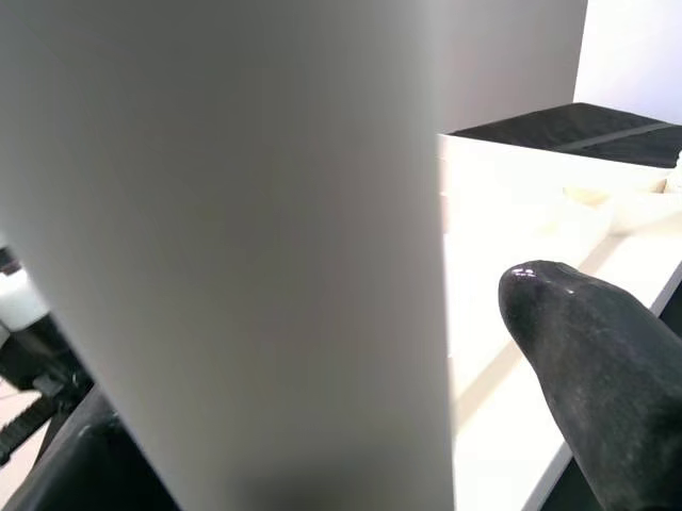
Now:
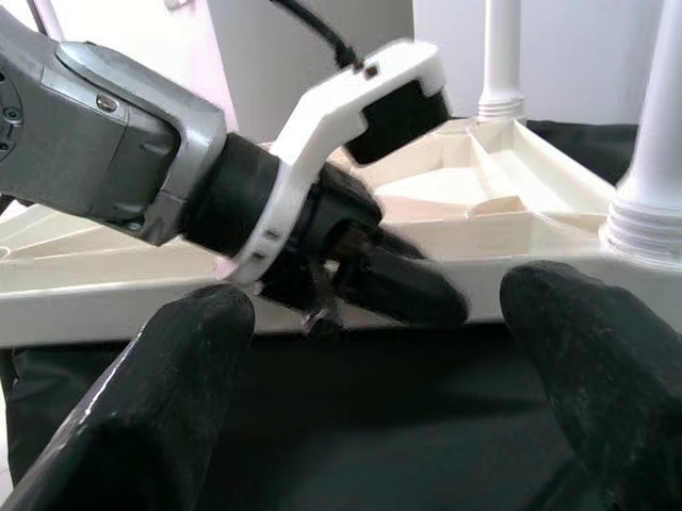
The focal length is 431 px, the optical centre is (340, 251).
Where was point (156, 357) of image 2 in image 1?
on the gripper
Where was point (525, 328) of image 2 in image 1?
on the gripper
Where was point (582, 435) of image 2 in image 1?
on the gripper
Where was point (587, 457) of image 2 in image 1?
on the gripper
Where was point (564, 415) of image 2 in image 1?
on the gripper
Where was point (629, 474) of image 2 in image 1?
on the gripper
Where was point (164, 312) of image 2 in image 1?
on the gripper
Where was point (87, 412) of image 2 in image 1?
on the gripper
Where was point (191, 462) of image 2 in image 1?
on the gripper
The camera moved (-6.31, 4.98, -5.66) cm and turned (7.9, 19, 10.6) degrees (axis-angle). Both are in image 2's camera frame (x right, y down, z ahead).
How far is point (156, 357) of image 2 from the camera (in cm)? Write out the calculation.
Match in image 1: it moves with the camera, so can't triangulate
Depth by eye ≈ 6.5 cm
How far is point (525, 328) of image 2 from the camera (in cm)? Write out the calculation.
Match in image 1: it moves with the camera, so can't triangulate
Depth by eye ≈ 8.8 cm
